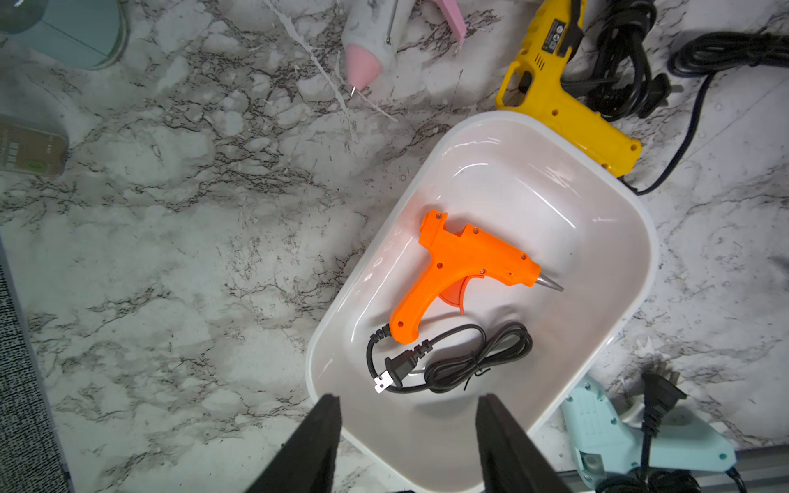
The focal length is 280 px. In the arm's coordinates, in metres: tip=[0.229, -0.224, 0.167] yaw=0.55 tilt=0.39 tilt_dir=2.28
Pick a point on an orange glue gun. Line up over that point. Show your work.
Orange glue gun: at (469, 254)
Where the gripper would land: (413, 303)
Offset right in the picture ~ 0.044 m
Offset up in the picture ~ 0.037 m
Picture right, in the arm's axes = (cos(yaw), sin(yaw)) = (cos(0.55), sin(0.55)) = (0.853, 0.523)
Picture up, in the arm's axes = (-sin(yaw), cos(yaw)) = (-0.523, 0.853)
Move = offset right * picture right + offset up * picture up = 0.044 * (0.853, 0.523) + 0.037 * (-0.523, 0.853) = (0.018, 0.055) m
Goal = tip + move = (0.229, -0.224) + (0.018, 0.055) = (0.247, -0.169) m
Length of the move = sqrt(0.018**2 + 0.055**2) = 0.058 m
Lined up already (within 0.02 m)? 0.058 >= 0.02, so no
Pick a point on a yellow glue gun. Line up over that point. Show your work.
Yellow glue gun: at (554, 35)
Where the gripper would land: (413, 303)
Offset right in the picture ~ 0.097 m
Offset up in the picture ~ 0.180 m
Picture right, in the arm's axes = (cos(yaw), sin(yaw)) = (cos(0.55), sin(0.55)) = (0.853, 0.523)
Picture up, in the arm's axes = (-sin(yaw), cos(yaw)) = (-0.523, 0.853)
Move = offset right * picture right + offset up * picture up = 0.097 * (0.853, 0.523) + 0.180 * (-0.523, 0.853) = (-0.011, 0.204) m
Goal = tip + move = (0.229, -0.224) + (-0.011, 0.204) = (0.218, -0.020) m
Length of the move = sqrt((-0.011)**2 + 0.204**2) = 0.204 m
Lined up already (within 0.02 m)? 0.204 >= 0.02, so no
